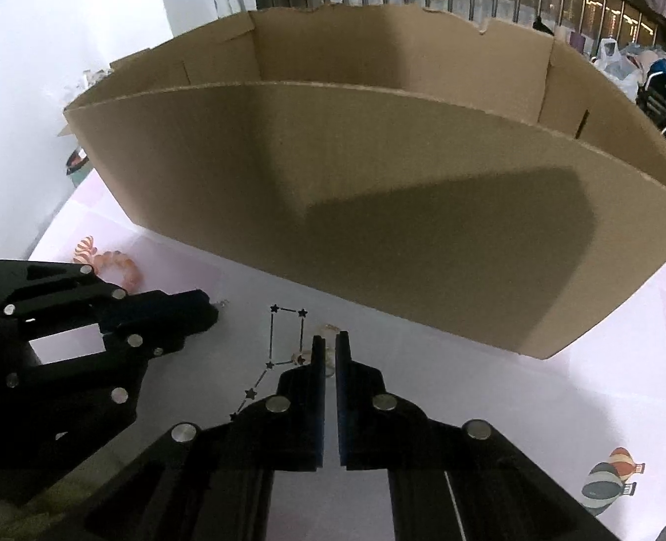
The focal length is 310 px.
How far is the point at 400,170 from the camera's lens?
0.069 meters

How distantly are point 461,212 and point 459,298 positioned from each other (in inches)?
1.70

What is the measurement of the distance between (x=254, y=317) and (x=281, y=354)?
0.024 metres

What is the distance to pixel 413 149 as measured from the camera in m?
0.062

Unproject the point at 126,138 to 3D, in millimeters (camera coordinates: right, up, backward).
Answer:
(-88, 57, -99)

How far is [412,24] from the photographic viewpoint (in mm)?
175

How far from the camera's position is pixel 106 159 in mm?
125

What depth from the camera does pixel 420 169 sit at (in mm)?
66

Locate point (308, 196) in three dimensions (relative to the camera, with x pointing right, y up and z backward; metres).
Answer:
(-0.007, 0.023, -0.091)

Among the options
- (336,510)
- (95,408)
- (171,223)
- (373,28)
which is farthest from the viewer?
(373,28)

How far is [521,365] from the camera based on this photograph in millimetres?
118

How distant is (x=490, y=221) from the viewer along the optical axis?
0.227 ft

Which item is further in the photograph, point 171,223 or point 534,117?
point 534,117

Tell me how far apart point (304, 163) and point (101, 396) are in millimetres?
102

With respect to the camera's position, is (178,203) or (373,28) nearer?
(178,203)

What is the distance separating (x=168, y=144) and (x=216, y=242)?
0.066 metres

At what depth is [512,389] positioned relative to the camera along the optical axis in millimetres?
113

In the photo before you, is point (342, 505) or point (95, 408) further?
point (342, 505)

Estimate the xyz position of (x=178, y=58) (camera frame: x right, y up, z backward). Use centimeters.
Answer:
(-11.7, 16.2, -16.8)

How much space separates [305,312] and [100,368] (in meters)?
0.095

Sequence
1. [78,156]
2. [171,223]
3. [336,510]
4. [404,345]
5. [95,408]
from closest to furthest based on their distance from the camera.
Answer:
[95,408], [336,510], [404,345], [171,223], [78,156]

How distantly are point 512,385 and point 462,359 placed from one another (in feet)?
0.095

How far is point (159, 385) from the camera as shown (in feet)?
0.412
